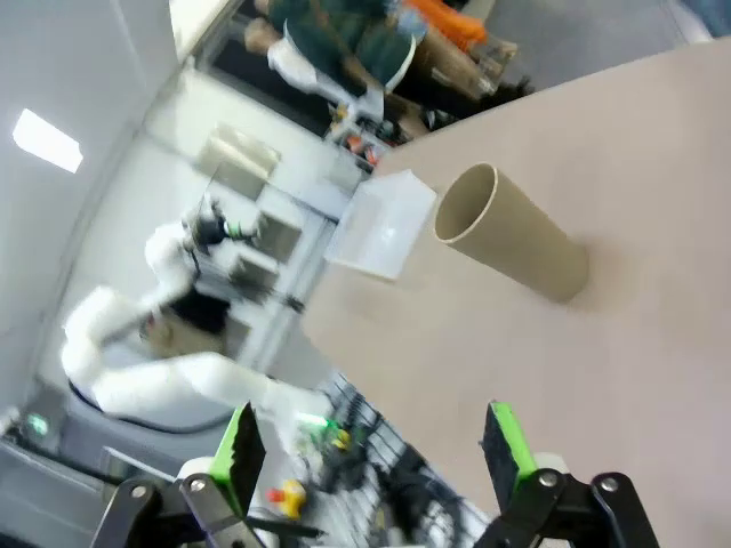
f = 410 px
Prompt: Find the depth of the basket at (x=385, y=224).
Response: 0.806 meters

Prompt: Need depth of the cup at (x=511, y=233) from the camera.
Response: 0.346 meters

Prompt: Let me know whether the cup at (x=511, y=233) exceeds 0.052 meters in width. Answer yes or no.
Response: Yes

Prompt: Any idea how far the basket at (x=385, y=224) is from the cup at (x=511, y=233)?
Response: 0.476 meters

